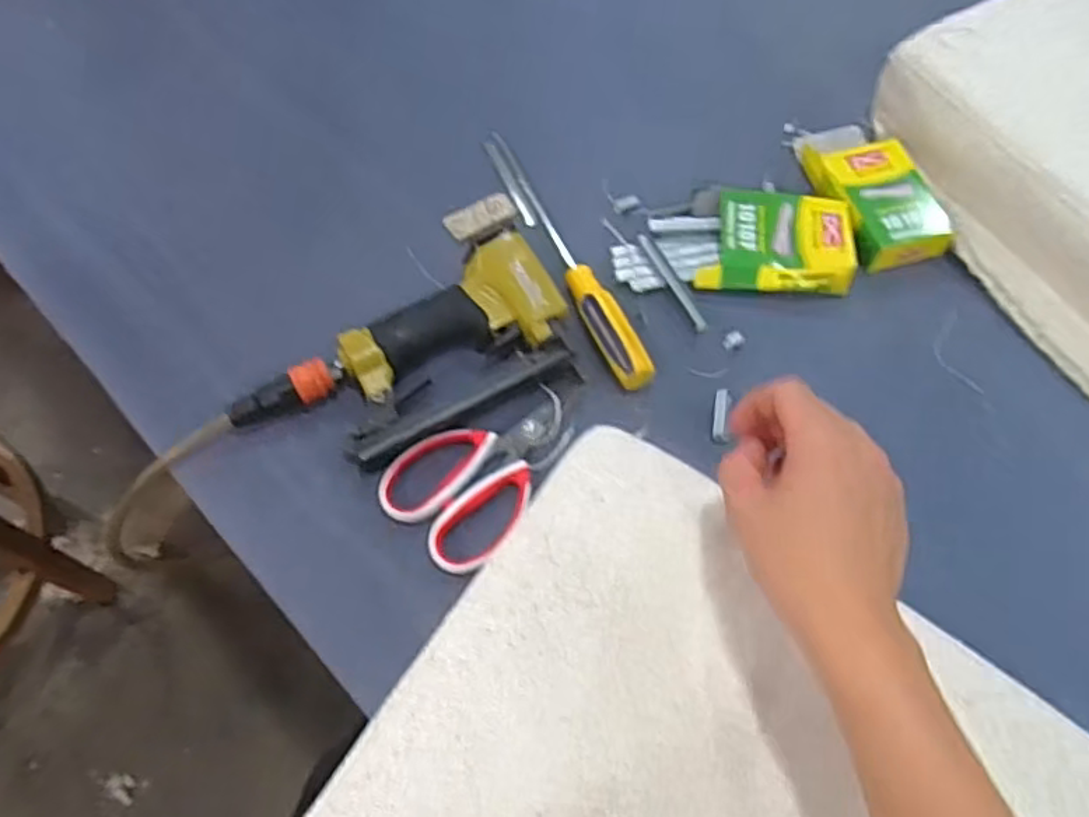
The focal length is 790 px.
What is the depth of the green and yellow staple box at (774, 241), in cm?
67.5
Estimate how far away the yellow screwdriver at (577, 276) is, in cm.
66.2
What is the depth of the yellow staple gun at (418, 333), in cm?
59.1
